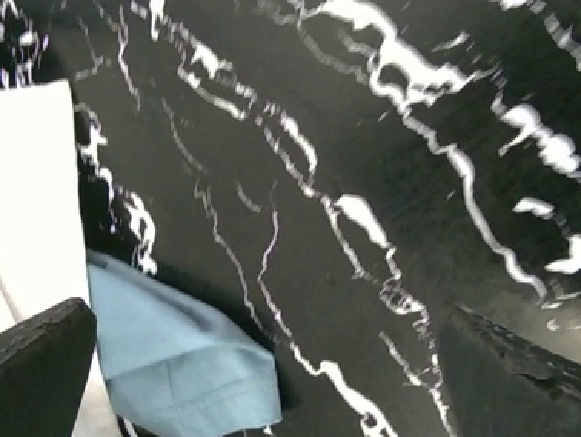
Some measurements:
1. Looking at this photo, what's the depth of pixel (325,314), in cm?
25.7 cm
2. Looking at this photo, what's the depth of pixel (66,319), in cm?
13.2 cm
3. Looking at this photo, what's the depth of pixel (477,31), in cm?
20.7 cm
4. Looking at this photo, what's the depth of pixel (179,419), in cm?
29.6 cm
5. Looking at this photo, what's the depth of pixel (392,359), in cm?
24.3 cm
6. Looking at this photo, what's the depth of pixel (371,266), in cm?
24.2 cm
